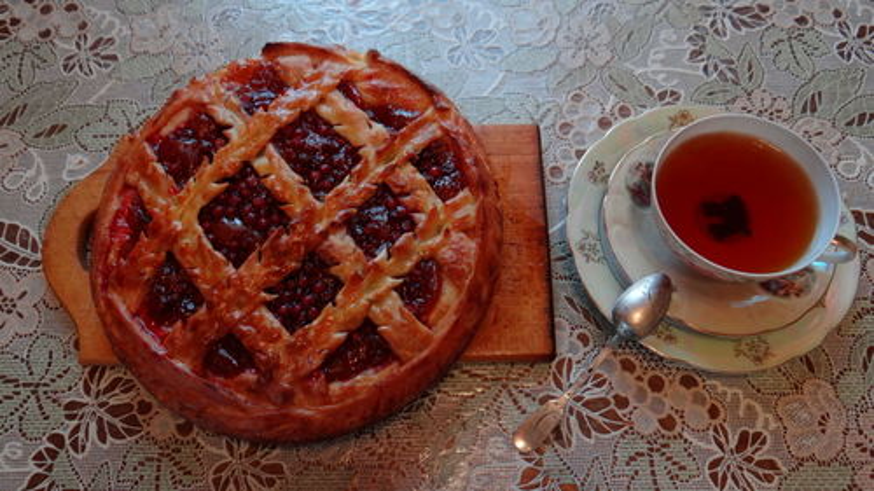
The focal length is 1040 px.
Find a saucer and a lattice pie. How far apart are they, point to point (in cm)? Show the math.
Saucer: pixel (675, 334), depth ~ 60.7 cm
Lattice pie: pixel (298, 243), depth ~ 59.2 cm
Difference across the image ~ 22.6 cm
Depth difference = 60.7 - 59.2 = 1.5 cm
Total distance = sqrt(difference across the image**2 + depth difference**2) = sqrt(22.6**2 + 1.5**2) = 22.6 cm
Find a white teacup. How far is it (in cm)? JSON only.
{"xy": [810, 168], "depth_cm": 59.9}
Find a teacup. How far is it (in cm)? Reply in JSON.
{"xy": [747, 200], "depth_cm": 60.6}
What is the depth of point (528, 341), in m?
0.62
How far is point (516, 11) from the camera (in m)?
0.78
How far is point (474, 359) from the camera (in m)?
0.62
